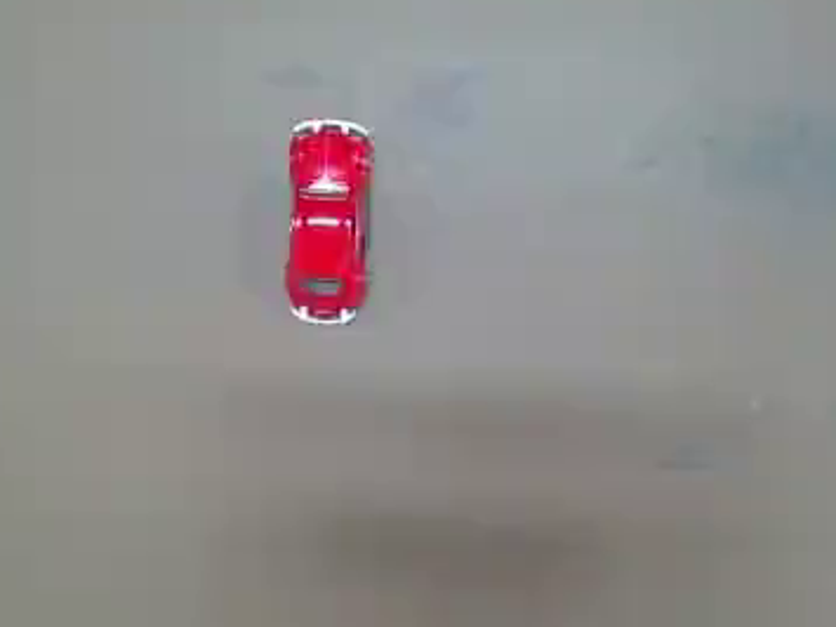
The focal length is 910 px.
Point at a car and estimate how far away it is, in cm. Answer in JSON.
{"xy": [328, 222], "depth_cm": 51.0}
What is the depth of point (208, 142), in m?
0.53
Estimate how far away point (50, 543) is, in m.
0.58
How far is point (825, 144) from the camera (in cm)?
51.9
